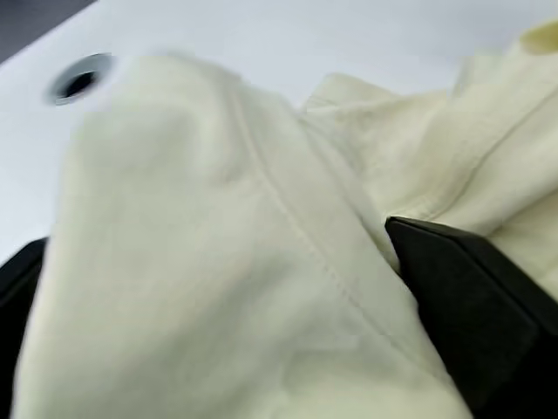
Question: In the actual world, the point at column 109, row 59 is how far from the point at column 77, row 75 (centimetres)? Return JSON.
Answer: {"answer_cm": 3.8}

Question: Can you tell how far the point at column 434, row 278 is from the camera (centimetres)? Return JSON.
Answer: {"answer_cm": 6.6}

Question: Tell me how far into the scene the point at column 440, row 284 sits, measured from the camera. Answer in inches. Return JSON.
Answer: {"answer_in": 2.5}

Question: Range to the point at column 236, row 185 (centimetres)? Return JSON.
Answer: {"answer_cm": 6.8}

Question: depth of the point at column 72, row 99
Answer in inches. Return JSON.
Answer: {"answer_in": 9.9}

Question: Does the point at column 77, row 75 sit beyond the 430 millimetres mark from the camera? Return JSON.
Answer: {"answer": false}

